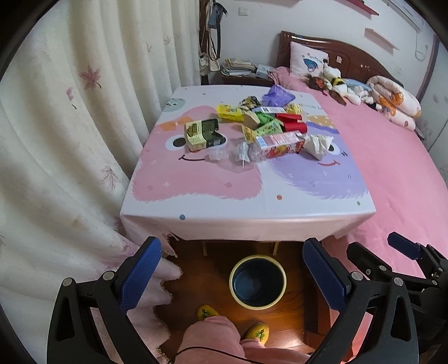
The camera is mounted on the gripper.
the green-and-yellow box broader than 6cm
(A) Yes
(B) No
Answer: A
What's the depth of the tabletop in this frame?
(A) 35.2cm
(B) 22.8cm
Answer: A
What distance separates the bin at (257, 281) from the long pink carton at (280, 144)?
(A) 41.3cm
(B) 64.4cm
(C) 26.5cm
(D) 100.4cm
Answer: B
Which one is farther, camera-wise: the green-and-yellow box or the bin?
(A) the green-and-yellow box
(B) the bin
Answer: B
